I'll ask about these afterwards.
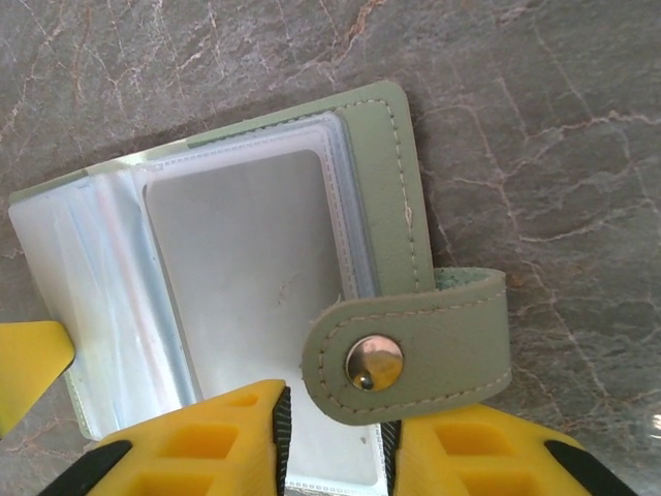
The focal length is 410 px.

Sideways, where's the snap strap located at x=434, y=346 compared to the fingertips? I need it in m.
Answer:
right by 0.017
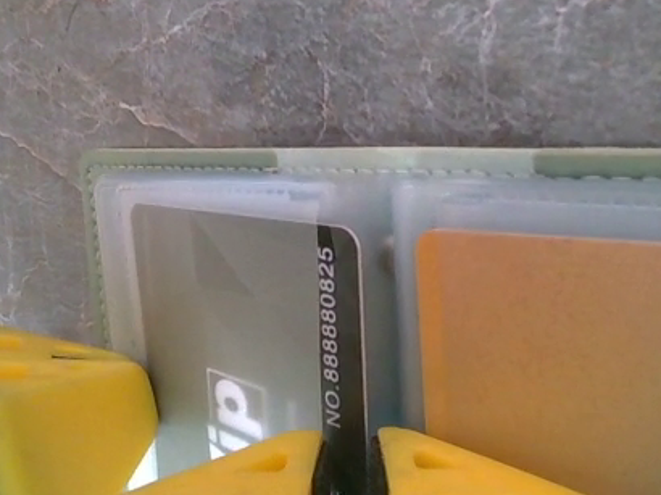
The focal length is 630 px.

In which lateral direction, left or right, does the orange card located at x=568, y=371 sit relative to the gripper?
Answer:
right
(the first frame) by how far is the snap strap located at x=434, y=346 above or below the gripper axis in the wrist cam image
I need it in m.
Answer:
up by 0.026
